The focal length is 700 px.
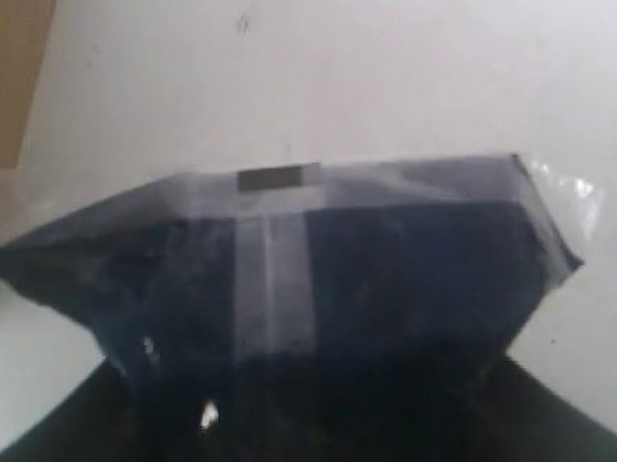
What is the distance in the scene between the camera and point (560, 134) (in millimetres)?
313

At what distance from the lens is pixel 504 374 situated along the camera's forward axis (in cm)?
9.4

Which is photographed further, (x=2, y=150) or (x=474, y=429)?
(x=2, y=150)

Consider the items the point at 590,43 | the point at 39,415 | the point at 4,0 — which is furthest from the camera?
the point at 590,43

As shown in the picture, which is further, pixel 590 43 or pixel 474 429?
pixel 590 43

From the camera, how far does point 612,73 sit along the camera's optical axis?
0.318 meters

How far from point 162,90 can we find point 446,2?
0.443ft

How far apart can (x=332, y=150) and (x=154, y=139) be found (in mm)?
76

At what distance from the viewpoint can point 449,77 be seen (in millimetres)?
312

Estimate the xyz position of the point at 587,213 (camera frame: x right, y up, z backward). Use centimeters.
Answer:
(11.9, 0.8, -30.7)

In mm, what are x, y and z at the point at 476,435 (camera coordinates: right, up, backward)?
(19, -23, -85)

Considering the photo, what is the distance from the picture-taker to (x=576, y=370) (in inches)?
11.83

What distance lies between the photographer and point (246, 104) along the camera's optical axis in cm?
30.3

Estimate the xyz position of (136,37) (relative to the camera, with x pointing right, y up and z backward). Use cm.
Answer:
(-7.6, 8.5, -30.2)

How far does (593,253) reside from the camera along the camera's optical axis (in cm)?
30.7

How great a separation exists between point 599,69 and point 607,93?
0.039ft

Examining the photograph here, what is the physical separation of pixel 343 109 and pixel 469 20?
72 millimetres

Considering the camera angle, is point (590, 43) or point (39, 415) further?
point (590, 43)

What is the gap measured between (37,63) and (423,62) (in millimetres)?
168

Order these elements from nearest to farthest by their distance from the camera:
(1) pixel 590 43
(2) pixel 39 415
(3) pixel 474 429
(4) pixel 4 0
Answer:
(3) pixel 474 429, (4) pixel 4 0, (2) pixel 39 415, (1) pixel 590 43

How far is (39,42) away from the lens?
0.290 metres

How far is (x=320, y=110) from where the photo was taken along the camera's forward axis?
0.305 m

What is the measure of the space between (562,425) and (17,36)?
0.810 feet
